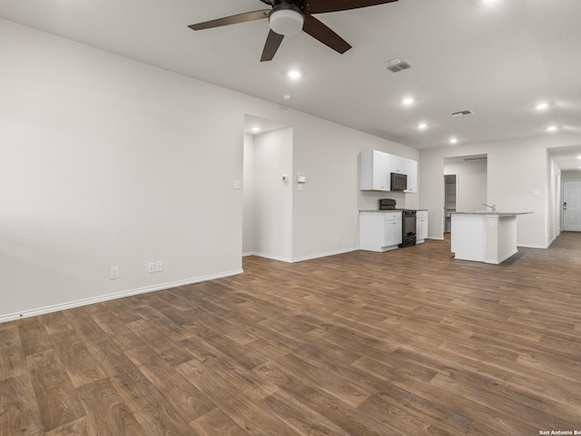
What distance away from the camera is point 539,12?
2.42m

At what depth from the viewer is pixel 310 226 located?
18.9ft

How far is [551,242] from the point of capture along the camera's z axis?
8.19 metres

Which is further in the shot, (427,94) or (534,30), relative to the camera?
(427,94)

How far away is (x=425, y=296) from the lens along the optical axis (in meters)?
3.40

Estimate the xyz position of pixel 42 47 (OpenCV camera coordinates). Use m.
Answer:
(-2.42, -1.67, 3.03)

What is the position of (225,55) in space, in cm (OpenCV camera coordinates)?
(-73, -184, 343)

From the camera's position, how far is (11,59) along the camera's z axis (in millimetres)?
2879

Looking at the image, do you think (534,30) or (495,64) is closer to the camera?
(534,30)

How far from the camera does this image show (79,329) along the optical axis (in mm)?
2602

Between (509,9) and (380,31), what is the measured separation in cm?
104

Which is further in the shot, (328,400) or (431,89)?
(431,89)

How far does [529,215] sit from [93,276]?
8.85m

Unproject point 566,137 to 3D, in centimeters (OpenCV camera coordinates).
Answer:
(617, -180, 654)

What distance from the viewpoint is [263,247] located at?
19.7 feet

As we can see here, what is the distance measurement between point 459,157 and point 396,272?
218 inches

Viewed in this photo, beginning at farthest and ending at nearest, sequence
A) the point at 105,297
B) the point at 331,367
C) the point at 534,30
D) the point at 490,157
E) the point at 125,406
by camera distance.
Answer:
the point at 490,157 → the point at 105,297 → the point at 534,30 → the point at 331,367 → the point at 125,406

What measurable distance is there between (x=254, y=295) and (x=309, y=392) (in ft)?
6.24

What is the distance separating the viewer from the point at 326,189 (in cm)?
607

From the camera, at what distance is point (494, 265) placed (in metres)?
5.08

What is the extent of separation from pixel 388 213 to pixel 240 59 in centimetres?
452

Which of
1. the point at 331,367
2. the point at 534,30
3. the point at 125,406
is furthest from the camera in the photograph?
the point at 534,30

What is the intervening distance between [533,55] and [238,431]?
14.1ft
